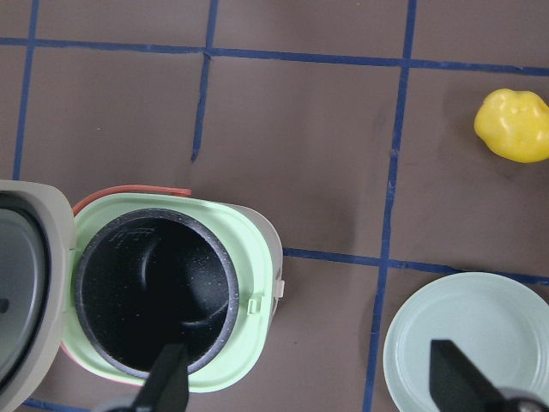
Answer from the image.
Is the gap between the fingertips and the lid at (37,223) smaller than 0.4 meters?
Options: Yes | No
Yes
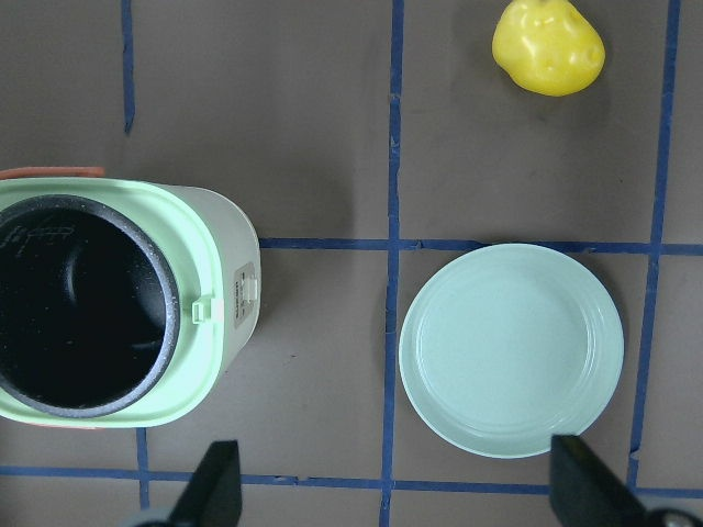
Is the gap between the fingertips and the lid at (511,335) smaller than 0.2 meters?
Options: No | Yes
No
